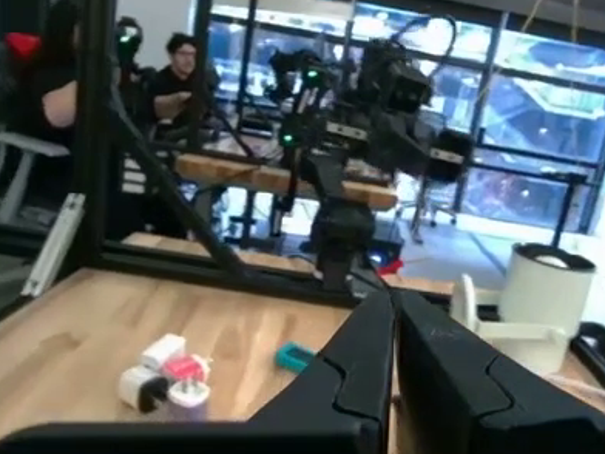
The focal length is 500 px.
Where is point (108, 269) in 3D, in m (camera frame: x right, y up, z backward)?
(-0.275, -0.061, -0.751)

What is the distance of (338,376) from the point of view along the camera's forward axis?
6.8 cm

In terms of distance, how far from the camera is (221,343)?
595mm

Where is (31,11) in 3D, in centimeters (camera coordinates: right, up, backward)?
(-170.1, 136.4, -336.0)

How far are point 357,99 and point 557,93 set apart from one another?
435.1 centimetres

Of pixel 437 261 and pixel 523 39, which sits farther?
pixel 523 39

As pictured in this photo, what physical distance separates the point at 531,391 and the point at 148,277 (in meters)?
0.730

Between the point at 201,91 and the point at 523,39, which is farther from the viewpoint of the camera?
the point at 523,39

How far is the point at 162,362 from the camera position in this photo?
1.593ft

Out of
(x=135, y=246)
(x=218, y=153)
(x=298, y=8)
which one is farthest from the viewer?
(x=298, y=8)

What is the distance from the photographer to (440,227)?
14.429 ft

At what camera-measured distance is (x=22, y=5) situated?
10.915ft

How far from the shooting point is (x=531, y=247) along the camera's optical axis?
645 millimetres

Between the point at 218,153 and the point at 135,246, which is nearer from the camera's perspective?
the point at 135,246

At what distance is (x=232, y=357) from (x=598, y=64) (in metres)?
4.660

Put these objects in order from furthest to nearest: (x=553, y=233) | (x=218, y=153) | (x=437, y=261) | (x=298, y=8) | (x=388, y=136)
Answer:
1. (x=553, y=233)
2. (x=298, y=8)
3. (x=437, y=261)
4. (x=218, y=153)
5. (x=388, y=136)

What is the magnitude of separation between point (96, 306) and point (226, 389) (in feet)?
0.744

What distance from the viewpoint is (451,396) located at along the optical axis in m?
0.066

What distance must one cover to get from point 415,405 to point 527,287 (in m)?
0.575

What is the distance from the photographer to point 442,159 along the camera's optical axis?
0.572m

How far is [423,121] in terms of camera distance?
55.1 cm

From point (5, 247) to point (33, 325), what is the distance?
0.793 feet

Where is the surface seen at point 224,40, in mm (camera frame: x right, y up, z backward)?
(-544, 1326, -3661)
